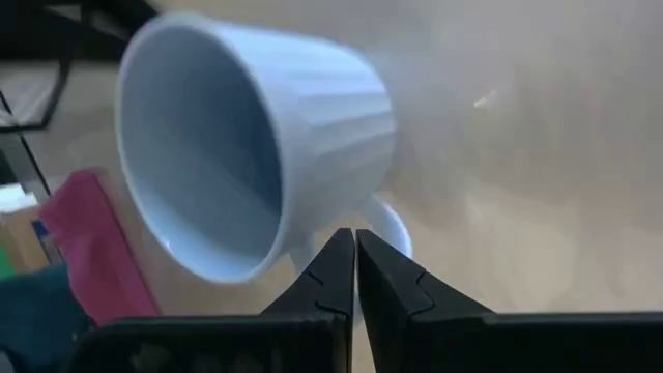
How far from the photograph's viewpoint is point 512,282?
0.154m

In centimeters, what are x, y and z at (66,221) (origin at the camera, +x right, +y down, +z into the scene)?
(-29.1, 3.8, 37.1)

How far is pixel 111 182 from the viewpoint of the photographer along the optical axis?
338mm

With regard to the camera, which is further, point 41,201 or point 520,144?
point 41,201

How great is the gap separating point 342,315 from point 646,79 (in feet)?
0.440

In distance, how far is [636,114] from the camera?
0.118 metres

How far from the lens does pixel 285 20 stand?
0.185m

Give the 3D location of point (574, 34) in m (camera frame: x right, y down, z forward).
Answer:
(0.089, -0.056, 0.121)

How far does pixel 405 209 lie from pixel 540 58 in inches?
3.43

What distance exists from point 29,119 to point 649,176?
0.569 m

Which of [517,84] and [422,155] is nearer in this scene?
[517,84]

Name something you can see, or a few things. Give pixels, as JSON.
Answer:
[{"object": "mug", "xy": [259, 145]}]

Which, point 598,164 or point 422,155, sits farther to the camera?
point 422,155

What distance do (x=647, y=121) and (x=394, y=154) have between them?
0.312 feet

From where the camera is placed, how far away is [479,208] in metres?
0.154

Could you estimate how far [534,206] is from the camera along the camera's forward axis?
0.142 m

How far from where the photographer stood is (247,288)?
0.857 feet

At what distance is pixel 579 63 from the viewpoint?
0.122 m
